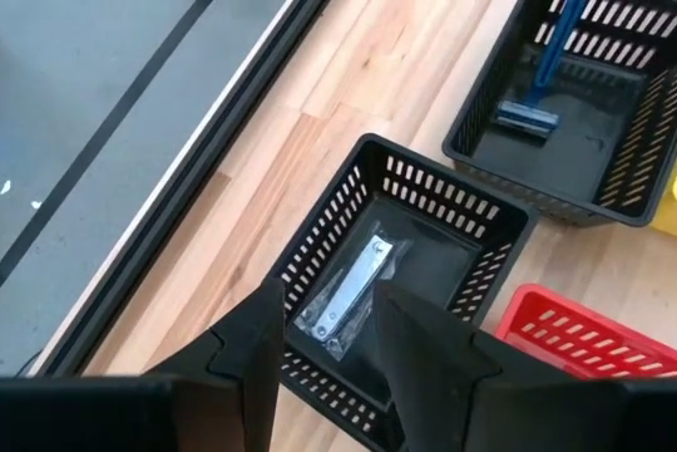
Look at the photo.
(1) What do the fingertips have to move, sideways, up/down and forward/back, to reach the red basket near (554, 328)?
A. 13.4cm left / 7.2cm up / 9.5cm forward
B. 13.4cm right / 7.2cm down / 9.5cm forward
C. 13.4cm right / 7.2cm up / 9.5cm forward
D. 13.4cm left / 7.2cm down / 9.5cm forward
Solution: B
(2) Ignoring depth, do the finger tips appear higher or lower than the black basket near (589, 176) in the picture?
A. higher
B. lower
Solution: B
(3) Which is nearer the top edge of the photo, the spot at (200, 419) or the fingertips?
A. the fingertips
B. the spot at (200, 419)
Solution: A
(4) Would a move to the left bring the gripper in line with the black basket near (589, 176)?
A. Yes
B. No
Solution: B
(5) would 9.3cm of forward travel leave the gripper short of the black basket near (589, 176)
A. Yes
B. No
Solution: A
